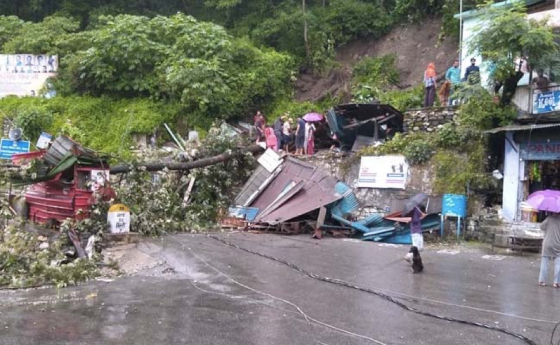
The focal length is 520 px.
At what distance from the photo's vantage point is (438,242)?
582 inches

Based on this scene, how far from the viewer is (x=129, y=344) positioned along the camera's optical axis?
630 cm

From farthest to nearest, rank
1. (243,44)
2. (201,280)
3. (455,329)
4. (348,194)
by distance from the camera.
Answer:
(243,44), (348,194), (201,280), (455,329)

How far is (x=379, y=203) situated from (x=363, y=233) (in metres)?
1.63

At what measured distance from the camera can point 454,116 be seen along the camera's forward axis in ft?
54.8

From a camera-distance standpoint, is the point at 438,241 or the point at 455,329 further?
the point at 438,241

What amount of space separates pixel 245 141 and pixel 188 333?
581 inches

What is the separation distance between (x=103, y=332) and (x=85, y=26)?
103 feet

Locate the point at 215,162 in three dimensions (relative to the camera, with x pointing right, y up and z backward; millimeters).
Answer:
(-2325, 372, -18594)

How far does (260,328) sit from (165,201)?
10.5 metres

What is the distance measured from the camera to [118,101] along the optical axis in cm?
2723

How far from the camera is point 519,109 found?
51.2 feet

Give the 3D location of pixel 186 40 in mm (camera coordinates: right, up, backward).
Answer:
(-4502, 6384, -25078)

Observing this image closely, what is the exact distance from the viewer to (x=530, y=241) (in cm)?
1340

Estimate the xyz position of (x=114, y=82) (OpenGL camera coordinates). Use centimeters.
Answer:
(-859, 469, -2688)

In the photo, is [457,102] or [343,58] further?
[343,58]

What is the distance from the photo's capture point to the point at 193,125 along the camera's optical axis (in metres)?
25.2

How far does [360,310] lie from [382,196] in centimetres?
947

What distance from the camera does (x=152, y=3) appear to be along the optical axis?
3544cm

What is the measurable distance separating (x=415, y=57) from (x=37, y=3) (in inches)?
982

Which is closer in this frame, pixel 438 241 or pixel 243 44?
pixel 438 241

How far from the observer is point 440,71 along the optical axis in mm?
25688

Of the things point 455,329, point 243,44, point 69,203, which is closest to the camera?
point 455,329
